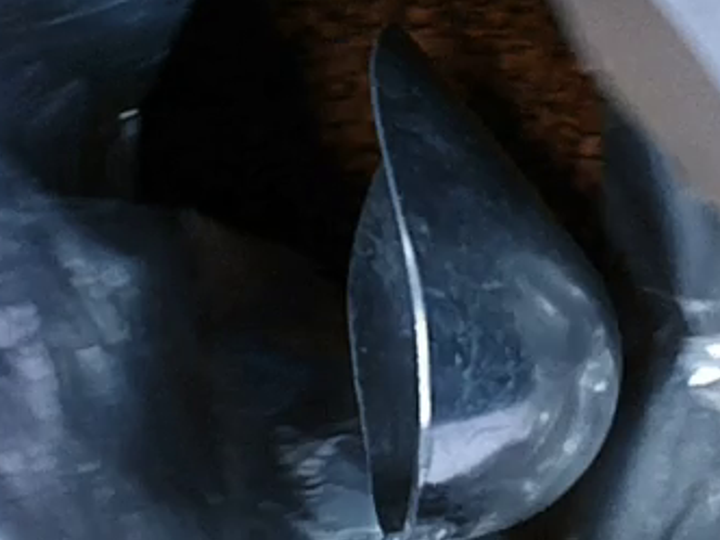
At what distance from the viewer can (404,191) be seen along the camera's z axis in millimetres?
104

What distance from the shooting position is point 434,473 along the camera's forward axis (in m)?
0.088

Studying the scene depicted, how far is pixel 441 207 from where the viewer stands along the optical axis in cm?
10.5

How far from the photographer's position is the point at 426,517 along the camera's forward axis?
89 mm

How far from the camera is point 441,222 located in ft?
0.337

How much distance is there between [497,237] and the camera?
10.6 cm

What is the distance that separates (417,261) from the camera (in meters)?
0.097

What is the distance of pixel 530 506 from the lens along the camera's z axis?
0.096 meters

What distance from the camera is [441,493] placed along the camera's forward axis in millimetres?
89
